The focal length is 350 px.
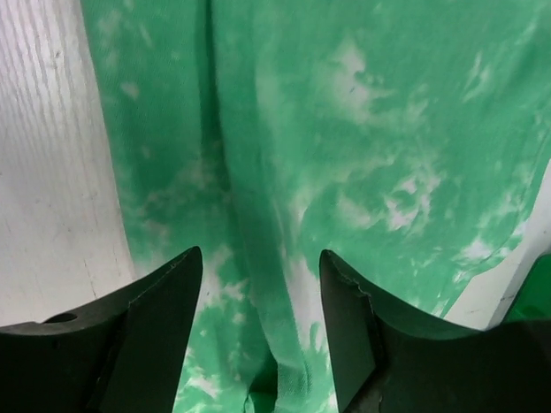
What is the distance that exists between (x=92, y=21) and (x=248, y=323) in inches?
6.63

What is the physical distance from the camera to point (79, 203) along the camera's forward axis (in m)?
0.148

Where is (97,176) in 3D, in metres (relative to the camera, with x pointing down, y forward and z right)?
(-0.013, 0.144, -0.075)

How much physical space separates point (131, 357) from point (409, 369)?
57 millimetres

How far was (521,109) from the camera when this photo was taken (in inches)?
7.03

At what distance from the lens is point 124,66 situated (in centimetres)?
11.9

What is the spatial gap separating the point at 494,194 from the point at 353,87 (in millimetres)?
111

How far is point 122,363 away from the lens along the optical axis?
2.74 inches

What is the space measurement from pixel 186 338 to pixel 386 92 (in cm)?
12.9

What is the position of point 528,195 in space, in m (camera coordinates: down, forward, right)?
(-0.007, 0.197, 0.145)

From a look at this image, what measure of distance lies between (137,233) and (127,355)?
94 millimetres

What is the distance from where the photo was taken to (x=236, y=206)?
0.505 feet

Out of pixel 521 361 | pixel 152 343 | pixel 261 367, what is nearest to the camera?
pixel 521 361

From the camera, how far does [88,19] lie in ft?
0.369

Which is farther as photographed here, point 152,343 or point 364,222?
point 364,222

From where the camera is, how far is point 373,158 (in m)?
0.169

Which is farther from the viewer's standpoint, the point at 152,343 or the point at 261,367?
the point at 261,367

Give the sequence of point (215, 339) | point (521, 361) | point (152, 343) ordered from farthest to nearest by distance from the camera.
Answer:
point (215, 339), point (152, 343), point (521, 361)

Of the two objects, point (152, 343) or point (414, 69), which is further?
point (414, 69)

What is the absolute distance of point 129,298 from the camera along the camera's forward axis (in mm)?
86

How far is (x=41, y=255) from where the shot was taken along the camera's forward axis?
155 mm

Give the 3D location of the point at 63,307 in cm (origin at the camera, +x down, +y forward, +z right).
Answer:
(5.1, 17.2, -10.7)

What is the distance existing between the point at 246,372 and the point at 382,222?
0.450 ft
